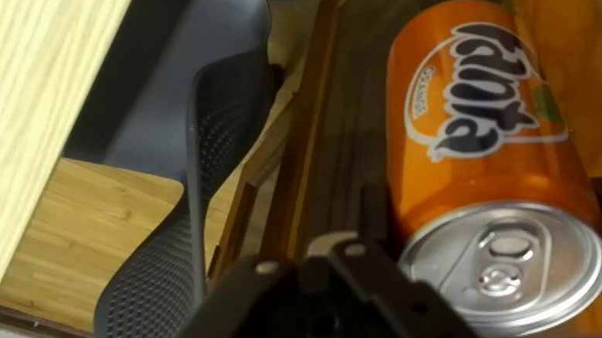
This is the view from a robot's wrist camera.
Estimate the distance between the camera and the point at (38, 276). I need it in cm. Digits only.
201.3
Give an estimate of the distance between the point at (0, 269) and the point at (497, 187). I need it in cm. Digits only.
62.4
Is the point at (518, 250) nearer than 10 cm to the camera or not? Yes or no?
No
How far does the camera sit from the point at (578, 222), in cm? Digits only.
12.8
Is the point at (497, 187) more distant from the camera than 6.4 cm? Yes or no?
Yes
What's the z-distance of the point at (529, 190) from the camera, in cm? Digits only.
12.8
